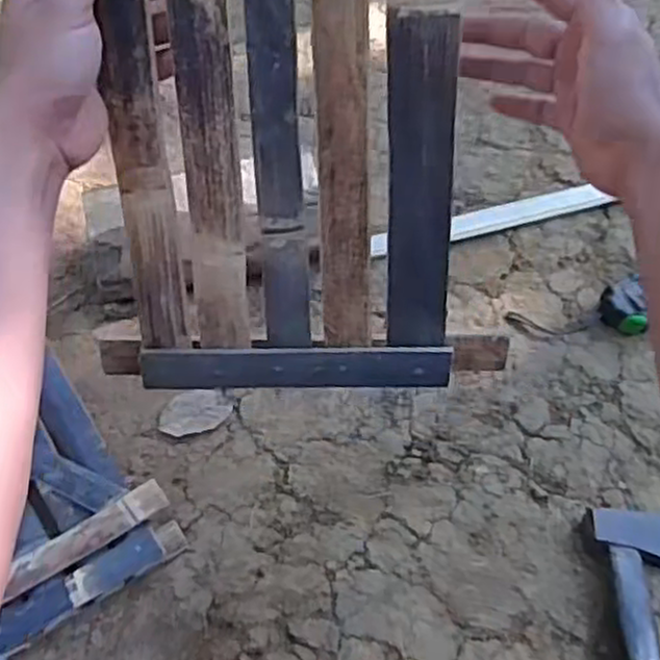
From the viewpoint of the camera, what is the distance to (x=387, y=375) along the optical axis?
0.52 meters

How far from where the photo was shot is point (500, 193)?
1.07 m

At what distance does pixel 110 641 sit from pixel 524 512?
0.44m

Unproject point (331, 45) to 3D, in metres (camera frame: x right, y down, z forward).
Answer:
(0.000, -0.158, 0.434)

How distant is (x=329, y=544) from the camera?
2.570ft

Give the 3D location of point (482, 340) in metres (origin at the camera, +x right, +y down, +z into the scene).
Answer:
(0.104, 0.008, 0.541)

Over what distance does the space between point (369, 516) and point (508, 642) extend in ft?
0.58

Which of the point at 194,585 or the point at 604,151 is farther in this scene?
the point at 194,585

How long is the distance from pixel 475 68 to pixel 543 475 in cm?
47.9

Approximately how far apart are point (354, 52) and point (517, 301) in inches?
23.09

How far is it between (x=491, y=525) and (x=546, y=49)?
491 mm

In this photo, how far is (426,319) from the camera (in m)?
0.51

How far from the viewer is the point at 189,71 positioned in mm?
437

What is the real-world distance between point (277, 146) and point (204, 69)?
60mm

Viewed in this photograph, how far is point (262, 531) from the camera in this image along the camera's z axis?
0.80m

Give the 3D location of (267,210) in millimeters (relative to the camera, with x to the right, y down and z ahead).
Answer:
(-40, -74, 481)

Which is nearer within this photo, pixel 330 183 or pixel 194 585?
pixel 330 183

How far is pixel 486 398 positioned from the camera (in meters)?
0.90

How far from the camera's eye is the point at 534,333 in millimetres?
945

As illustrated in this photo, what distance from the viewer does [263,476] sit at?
0.83m
